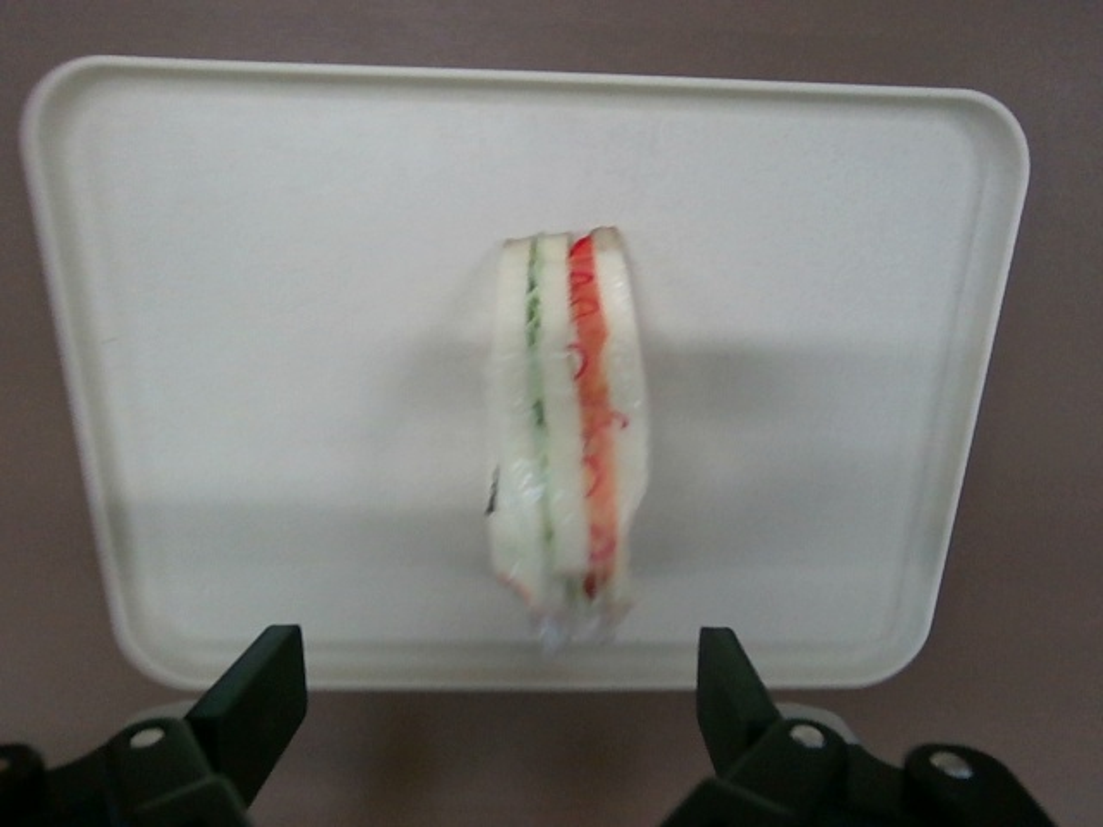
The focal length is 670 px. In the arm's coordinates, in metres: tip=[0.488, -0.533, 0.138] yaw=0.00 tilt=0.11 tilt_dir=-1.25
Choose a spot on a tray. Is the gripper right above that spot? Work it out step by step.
Tray: at (269, 236)
Where the gripper would land: (511, 550)
Offset right in the picture ≈ -0.097 m
Offset up in the picture ≈ 0.096 m
Picture right, in the arm's axes = (cos(yaw), sin(yaw)) = (cos(0.00), sin(0.00)) = (1.000, 0.000)
Picture up, in the arm's axes = (-sin(yaw), cos(yaw)) = (0.000, 1.000)
Move = offset right · picture right + offset up · picture up = -0.097 · (1.000, 0.000) + 0.096 · (0.000, 1.000) = (-0.097, 0.096) m
New position = tip + move = (0.488, -0.533) + (-0.097, 0.096) = (0.391, -0.437) m
Length of the move = √((-0.097)² + 0.096²) = 0.136 m
Lined up (within 0.02 m)? 0.136 ≥ 0.02, so no
